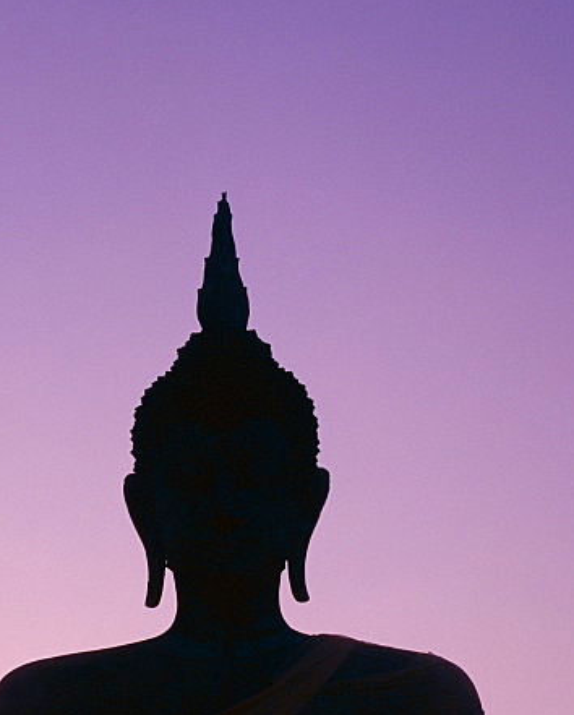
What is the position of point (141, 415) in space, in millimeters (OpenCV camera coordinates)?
(-537, 218, 6255)

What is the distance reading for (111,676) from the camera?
221 inches

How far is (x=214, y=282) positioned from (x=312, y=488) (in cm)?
86

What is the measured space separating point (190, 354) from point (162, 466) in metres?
0.43

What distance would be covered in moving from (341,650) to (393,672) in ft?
0.62

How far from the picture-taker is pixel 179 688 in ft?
18.3

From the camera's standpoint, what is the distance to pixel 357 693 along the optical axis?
5.59 m

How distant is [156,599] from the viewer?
614 cm

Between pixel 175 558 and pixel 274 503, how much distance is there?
404 mm

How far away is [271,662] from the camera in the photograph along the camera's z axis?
5717 mm

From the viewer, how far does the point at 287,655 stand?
5.76 meters

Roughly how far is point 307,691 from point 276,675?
191 mm

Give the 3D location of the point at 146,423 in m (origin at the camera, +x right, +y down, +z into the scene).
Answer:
(-0.52, 0.25, 6.23)

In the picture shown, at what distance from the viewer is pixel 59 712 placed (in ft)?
18.2

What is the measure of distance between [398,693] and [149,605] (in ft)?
3.39

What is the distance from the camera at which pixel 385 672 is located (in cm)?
570

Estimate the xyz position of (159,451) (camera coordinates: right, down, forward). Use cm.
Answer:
(-46, 34, 616)

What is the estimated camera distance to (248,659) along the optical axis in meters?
5.73
